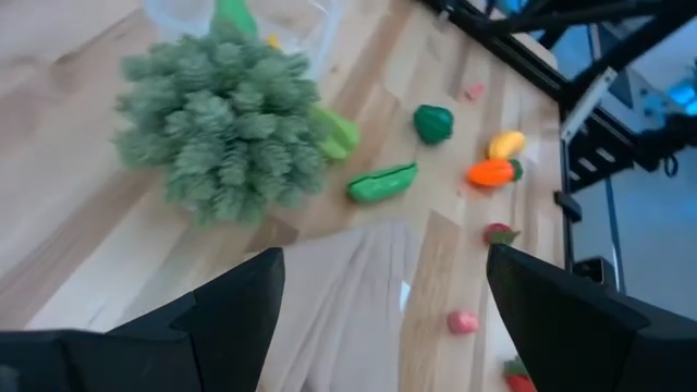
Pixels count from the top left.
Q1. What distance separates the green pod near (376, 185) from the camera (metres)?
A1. 0.377 m

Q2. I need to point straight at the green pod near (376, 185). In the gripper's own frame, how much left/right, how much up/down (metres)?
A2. right: 0.014 m; down: 0.059 m

